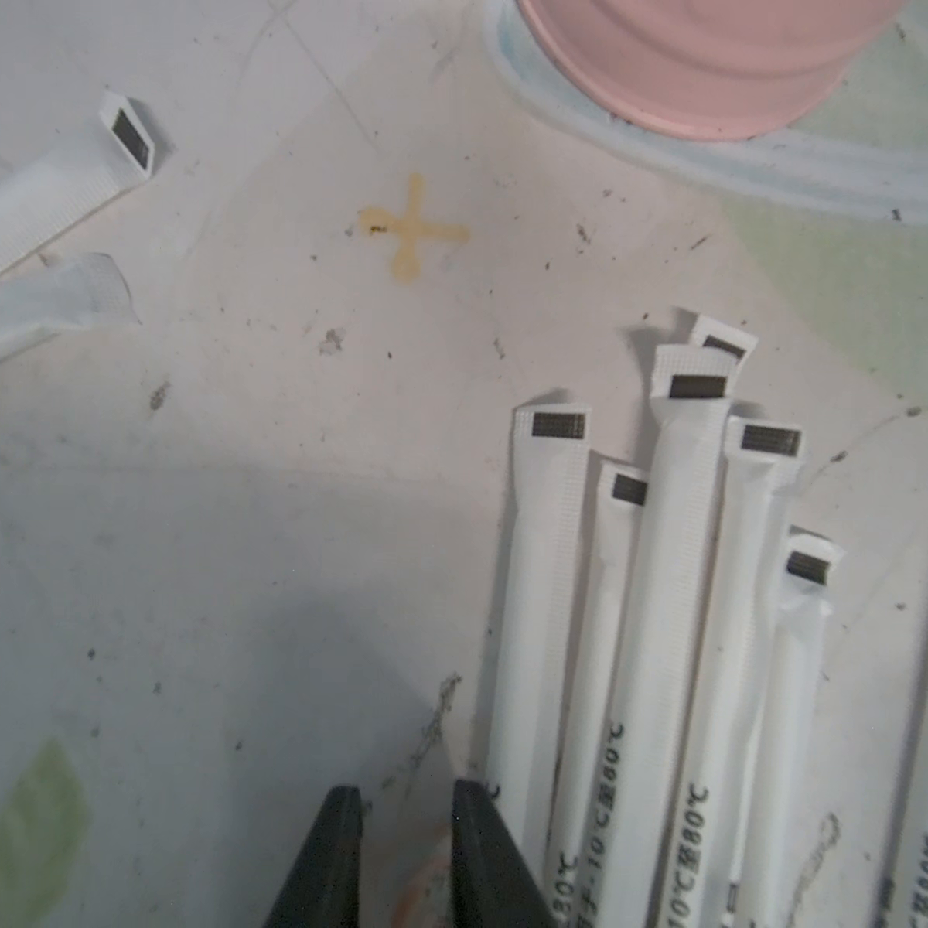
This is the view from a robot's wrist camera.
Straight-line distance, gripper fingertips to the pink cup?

0.144 m

